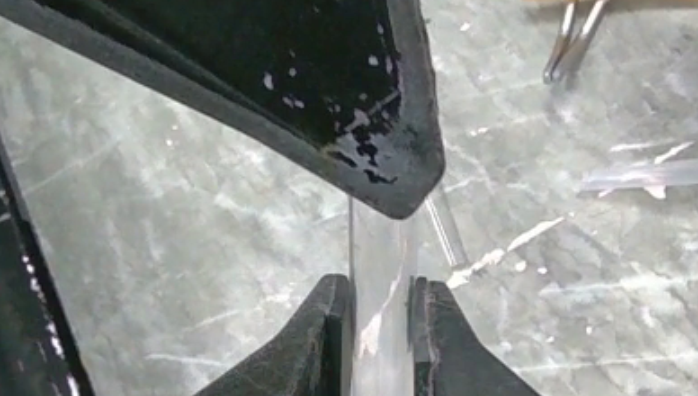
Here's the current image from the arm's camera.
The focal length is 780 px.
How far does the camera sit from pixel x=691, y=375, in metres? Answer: Pixel x=691, y=375 sits about 0.276 metres away.
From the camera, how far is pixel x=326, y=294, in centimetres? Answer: The depth is 13.6 centimetres.
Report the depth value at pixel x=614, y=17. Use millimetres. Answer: Estimated at 311 millimetres.
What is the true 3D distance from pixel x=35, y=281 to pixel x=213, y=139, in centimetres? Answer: roughly 11.0 centimetres
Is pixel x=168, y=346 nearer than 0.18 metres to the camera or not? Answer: No.
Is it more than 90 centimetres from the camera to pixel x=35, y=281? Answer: No.
